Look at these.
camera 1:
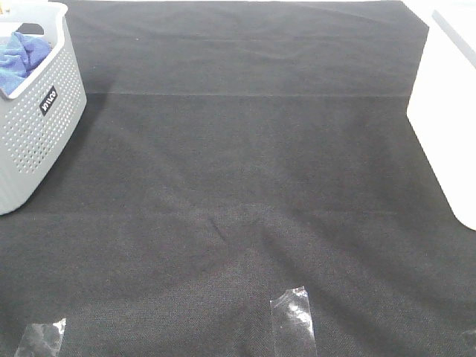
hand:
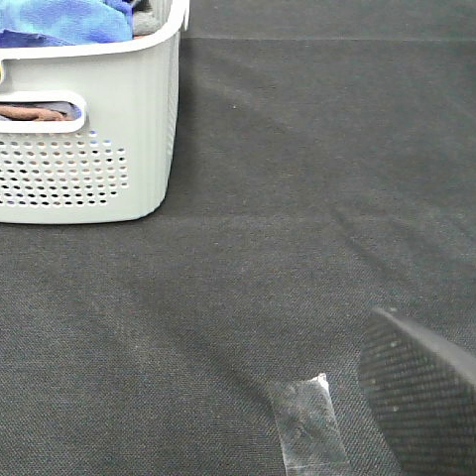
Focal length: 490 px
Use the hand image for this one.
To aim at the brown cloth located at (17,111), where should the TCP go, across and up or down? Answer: 11.9 cm left, then 1.0 cm up
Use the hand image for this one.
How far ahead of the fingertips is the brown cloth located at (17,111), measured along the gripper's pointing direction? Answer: 30.5 cm
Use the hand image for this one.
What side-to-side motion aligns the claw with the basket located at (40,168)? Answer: 10.0 cm left
